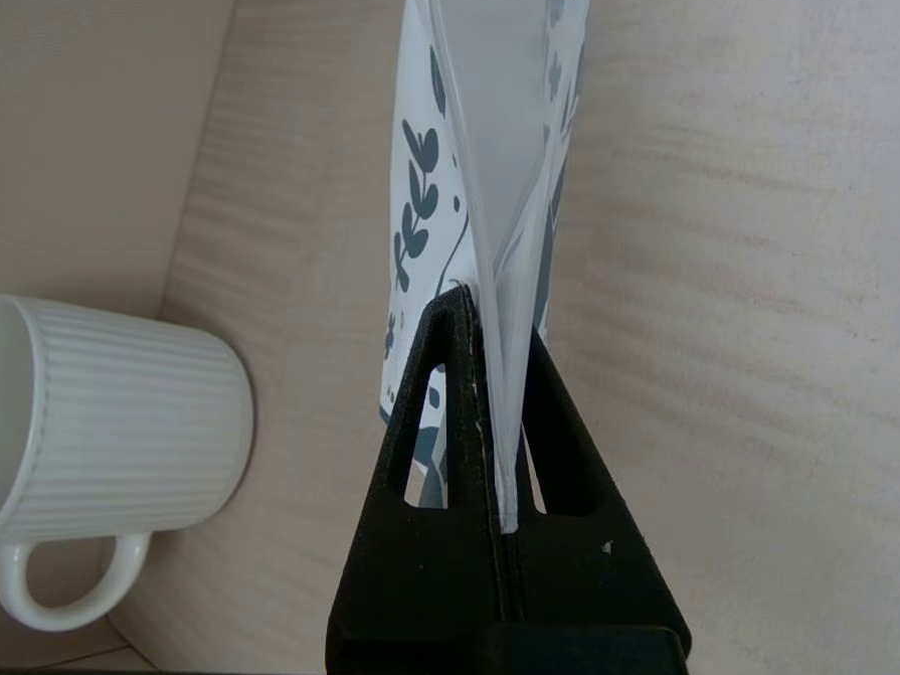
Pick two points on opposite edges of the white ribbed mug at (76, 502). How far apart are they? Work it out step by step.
True size: about 12.6 cm
Edges: (52, 630), (112, 314)
Size in the image = sqrt((112 - 52)^2 + (630 - 314)^2) = 322 px
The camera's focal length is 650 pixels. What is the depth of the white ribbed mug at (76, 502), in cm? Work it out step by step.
Depth = focal length * true size / size in the image = 650 * 12.6 / 322 = 25.4 cm
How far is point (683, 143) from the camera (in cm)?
19.9
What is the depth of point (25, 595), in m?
0.25
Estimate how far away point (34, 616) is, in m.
0.25
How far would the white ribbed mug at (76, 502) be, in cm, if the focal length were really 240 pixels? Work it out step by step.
Depth = focal length * true size / size in the image = 240 * 12.6 / 322 = 9.4 cm
